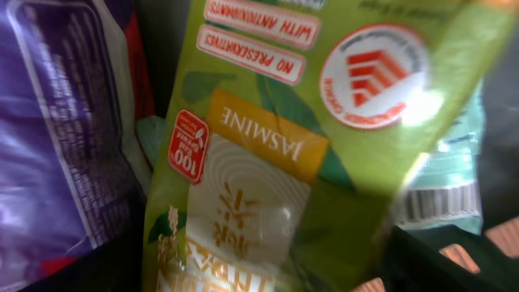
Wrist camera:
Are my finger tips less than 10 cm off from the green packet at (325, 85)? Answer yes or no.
Yes
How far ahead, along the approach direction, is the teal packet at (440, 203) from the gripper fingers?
5 mm
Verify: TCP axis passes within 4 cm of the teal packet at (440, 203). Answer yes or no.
No
